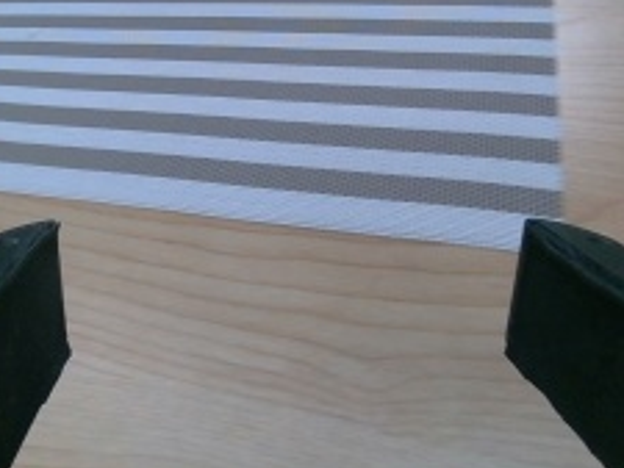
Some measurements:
In camera coordinates, the point at 373,347 has a depth of 6.5 inches.
The z-distance from the camera to the point at 608,211 is 7.4 inches.
The range from the camera to the point at 403,455 is 5.8 inches.
